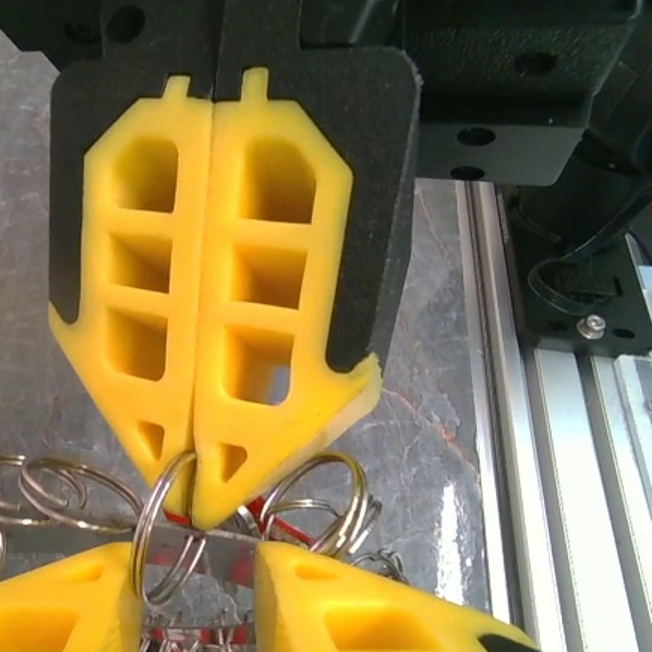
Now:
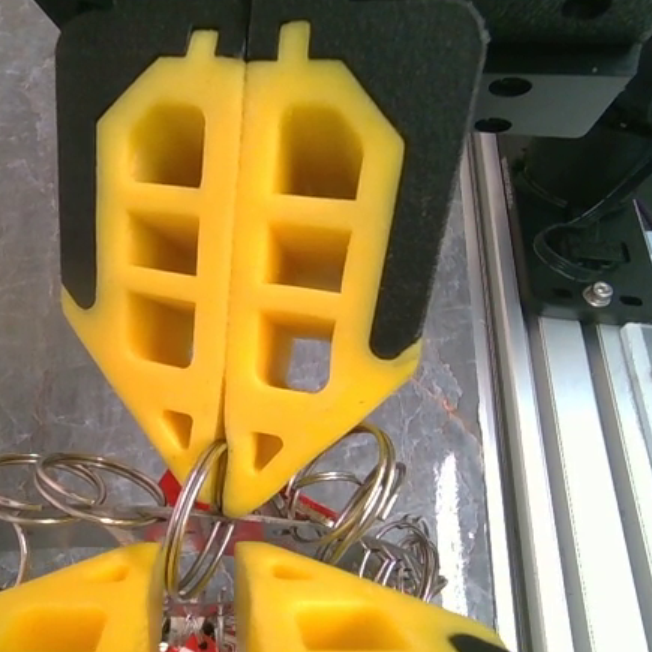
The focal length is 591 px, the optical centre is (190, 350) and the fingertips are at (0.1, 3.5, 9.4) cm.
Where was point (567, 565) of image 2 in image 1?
[564, 594]
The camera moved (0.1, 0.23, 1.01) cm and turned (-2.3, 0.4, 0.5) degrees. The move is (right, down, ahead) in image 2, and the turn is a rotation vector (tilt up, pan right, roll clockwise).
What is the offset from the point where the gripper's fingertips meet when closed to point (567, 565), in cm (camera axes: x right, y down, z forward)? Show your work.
Same point in image 1: (564, 594)
Lens distortion: small
With the camera's turn undone = (564, 594) rotated by (2.3, -0.4, -0.5) degrees = (555, 563)
Parallax in x = 555 - 567 = -12 px
Pixels from centre = 555 - 190 = 365 px
Depth = (focal length * move right - pixels from centre * move ahead) / parallax = (591 * 0.1 - 365 * 1.01) / (-12) = (59.1 - 368.65) / (-12) = -309.55 / (-12) = 25.8 cm
Right of the camera ~ 16.7 cm
Down from the camera ~ 9.5 cm
Offset = (right, down, depth) - fingertips = (16.7, 9.5, 25.8) - (0.1, 3.5, 9.4) = (16.6, 6.0, 16.4) cm
Between the fingers? no
